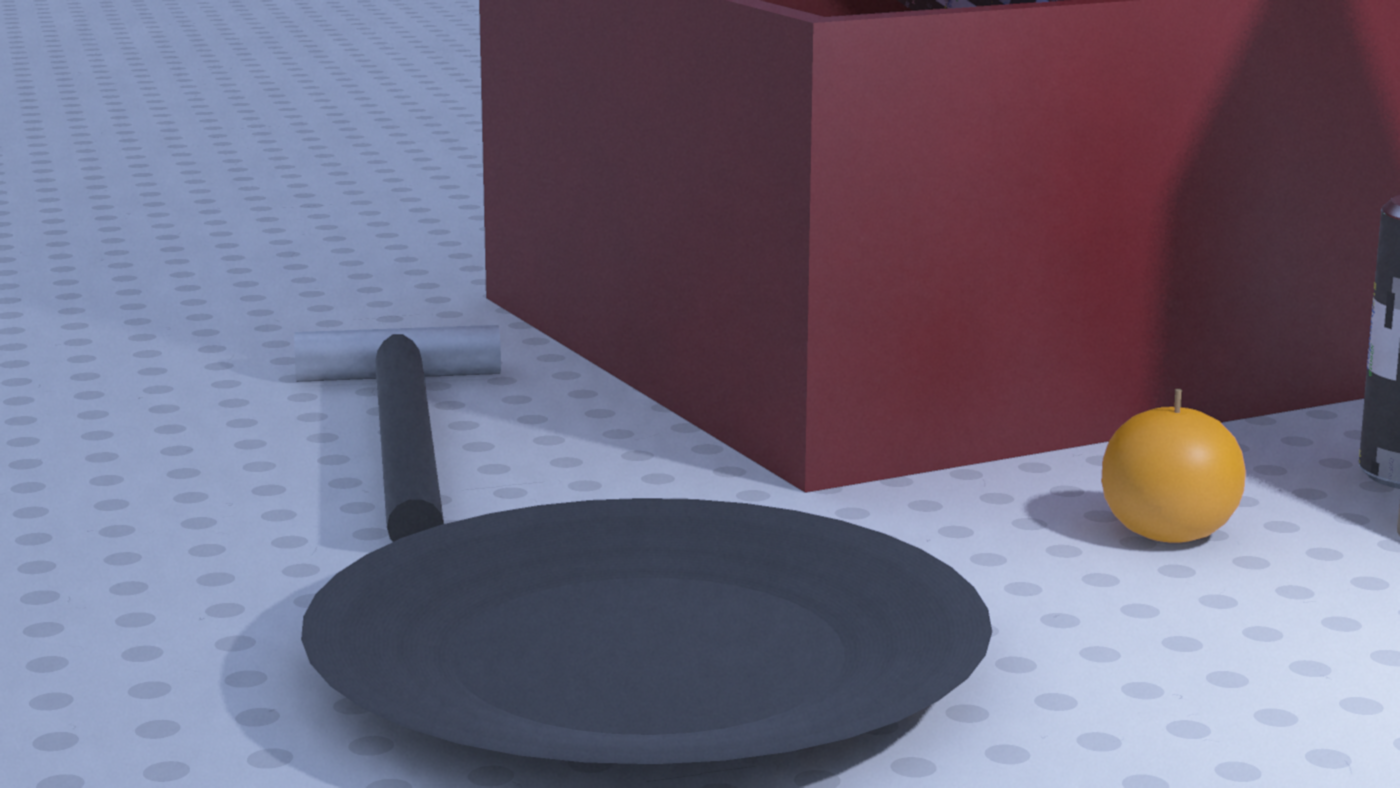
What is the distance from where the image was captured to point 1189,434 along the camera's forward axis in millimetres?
1021

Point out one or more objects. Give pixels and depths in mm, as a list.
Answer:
- hammer (402,400): 1159 mm

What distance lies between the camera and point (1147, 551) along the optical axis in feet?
3.396

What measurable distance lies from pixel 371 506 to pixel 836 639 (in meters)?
0.263

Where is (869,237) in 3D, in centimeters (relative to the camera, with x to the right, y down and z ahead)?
(7.8, -7.2, 108.5)

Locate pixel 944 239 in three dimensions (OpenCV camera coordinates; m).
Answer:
(0.114, -0.072, 1.105)

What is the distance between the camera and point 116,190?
5.720ft

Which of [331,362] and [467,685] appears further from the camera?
[331,362]

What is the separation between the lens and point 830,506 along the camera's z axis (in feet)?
3.574

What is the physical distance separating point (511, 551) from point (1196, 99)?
414 mm

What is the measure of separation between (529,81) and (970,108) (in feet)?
1.106

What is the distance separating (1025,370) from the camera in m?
1.147

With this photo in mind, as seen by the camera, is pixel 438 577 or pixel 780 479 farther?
pixel 780 479

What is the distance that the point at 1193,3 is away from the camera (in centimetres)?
113.4

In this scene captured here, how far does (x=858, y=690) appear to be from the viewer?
871 mm

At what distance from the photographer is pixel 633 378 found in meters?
1.266

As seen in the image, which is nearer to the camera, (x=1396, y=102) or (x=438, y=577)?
(x=438, y=577)

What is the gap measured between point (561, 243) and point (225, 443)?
0.247 meters
